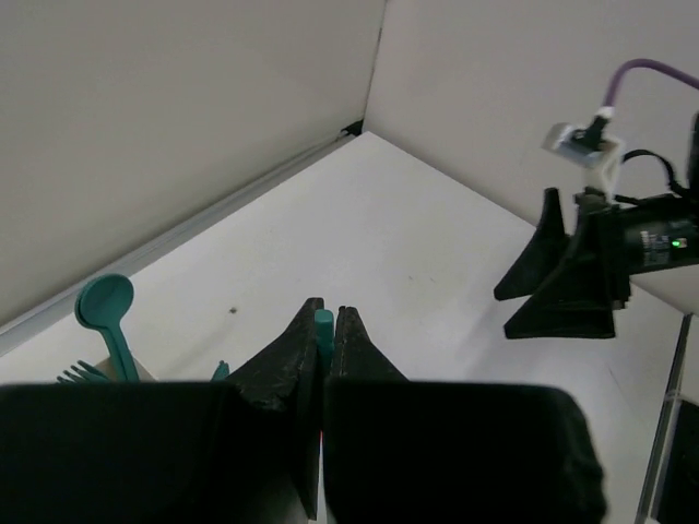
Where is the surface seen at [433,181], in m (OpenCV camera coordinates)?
(0.168, -0.169, 0.863)

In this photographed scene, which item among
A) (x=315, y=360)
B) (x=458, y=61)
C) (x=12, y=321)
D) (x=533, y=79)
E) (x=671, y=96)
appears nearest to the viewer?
(x=315, y=360)

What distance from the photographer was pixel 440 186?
0.859 m

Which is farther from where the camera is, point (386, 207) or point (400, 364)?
point (386, 207)

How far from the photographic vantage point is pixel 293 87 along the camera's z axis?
72.3 centimetres

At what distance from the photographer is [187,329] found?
22.34 inches

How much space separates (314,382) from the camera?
0.096m

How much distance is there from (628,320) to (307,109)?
0.666 meters

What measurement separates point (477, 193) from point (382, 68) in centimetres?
31.6

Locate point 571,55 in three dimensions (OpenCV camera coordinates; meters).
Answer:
(0.335, -0.318, 0.640)

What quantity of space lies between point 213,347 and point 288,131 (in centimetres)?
42.5

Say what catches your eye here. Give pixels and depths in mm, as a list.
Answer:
- spoon (106,308): 331 mm
- teal utensil (324,322): 127 mm

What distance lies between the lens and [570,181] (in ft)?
2.443

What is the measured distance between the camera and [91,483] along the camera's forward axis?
0.097ft

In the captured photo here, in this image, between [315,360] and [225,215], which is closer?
[315,360]

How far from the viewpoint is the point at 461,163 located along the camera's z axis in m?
0.863

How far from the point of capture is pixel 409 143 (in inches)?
36.03

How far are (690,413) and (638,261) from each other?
42.8 centimetres
